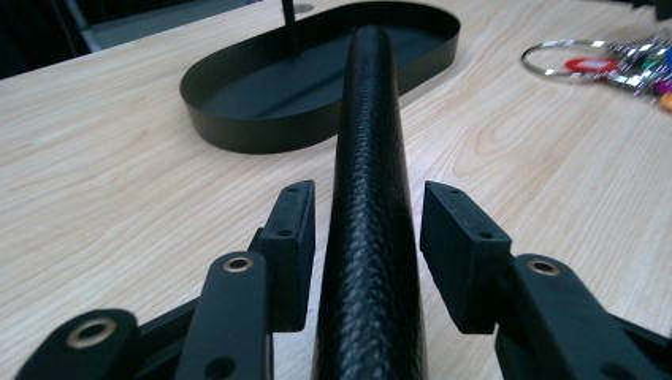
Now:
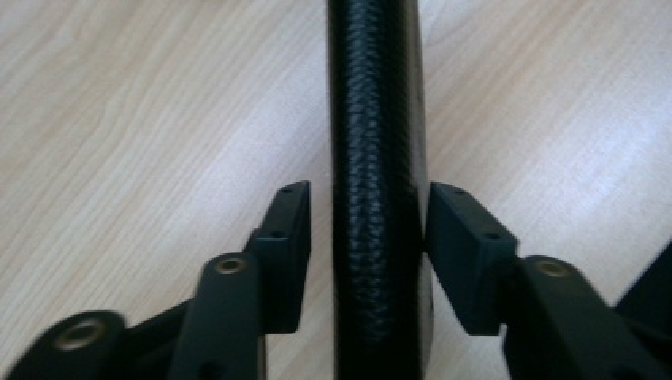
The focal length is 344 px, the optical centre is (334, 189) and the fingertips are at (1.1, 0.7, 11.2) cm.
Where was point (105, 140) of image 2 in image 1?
[88, 258]
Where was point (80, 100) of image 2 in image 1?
[84, 224]
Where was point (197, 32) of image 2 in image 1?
[217, 187]
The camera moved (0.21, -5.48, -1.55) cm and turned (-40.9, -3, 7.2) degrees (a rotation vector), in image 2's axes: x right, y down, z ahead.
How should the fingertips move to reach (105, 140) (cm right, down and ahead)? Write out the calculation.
Same point in image 1: (88, 258)
Lens distortion: small
Corrected for the turn = (88, 258) rotated by (40.9, 3, -7.2) degrees = (89, 31)
Shift in y = 31 − 140 = -109 px
Pixels from centre = 31 − 189 = -158 px
Depth = (focal length × move down − pixels from centre × move ahead) ÷ shift = (344 × (-5.48) − (-158) × (-1.55)) ÷ (-109) = (-1885.12 − 244.9) ÷ (-109) = -2130.02 ÷ (-109) = 19.5 cm
Right of the camera ≈ -13.1 cm
Down from the camera ≈ -2.8 cm
Offset = (right, down, depth) − fingertips = (-13.1, -2.8, 19.5) − (1.1, 0.7, 11.2) = (-14.2, -3.5, 8.3) cm
Between the fingers? no
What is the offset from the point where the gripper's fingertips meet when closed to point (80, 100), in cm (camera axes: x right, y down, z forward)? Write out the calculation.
Same point in image 1: (84, 224)
Lens distortion: small
Corrected for the turn = (84, 224) rotated by (40.9, 3, -7.2) degrees = (62, -8)
Shift in y = -8 − 100 = -108 px
Pixels from centre = -8 − 189 = -197 px
Depth = (focal length × move down − pixels from centre × move ahead) ÷ shift = (344 × (-5.48) − (-197) × (-1.55)) ÷ (-108) = (-1885.12 − 305.35) ÷ (-108) = -2190.47 ÷ (-108) = 20.3 cm
Right of the camera ≈ -15.2 cm
Down from the camera ≈ -5.3 cm
Offset = (right, down, depth) − fingertips = (-15.2, -5.3, 20.3) − (1.1, 0.7, 11.2) = (-16.3, -6.0, 9.1) cm
Between the fingers? no
